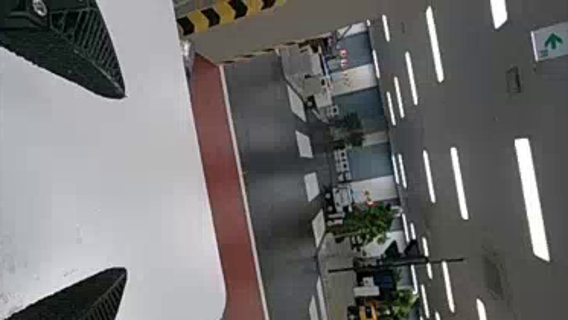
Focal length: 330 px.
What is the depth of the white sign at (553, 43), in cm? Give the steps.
Actual span ≈ 22.1 cm
Edges: (550, 26), (556, 56)
Span in pixels = √((556 − 550)² + (56 − 26)²) = 31 px
Distance from the camera = focal length × actual span ÷ span in pixels = 330 × 22.1 ÷ 31 = 235.3 cm
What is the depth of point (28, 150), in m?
0.252
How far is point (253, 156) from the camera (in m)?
3.696
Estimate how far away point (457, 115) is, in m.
5.287
